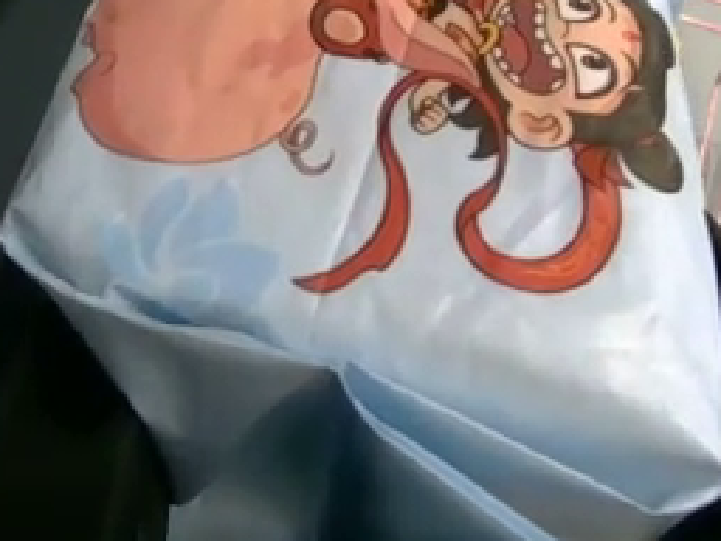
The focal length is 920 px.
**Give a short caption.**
Shiny bag with cartoon print

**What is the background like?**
Mostly dark, almost black

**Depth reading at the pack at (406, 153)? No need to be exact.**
85 mm

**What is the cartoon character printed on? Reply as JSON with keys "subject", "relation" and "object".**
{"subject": "cartoon character", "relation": "on", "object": "pale blue bag"}

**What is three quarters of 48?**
36

